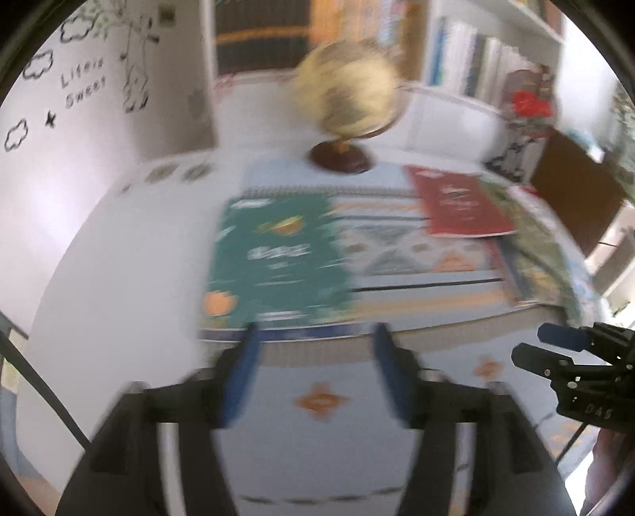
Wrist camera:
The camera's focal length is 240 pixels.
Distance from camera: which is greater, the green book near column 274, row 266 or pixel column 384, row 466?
green book near column 274, row 266

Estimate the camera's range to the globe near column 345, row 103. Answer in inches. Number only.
12.3

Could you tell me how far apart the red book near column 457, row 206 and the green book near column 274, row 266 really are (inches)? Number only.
13.5

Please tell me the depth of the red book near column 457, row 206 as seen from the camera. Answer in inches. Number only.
15.3

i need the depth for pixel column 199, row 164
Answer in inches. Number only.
18.8

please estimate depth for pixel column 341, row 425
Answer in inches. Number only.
7.4

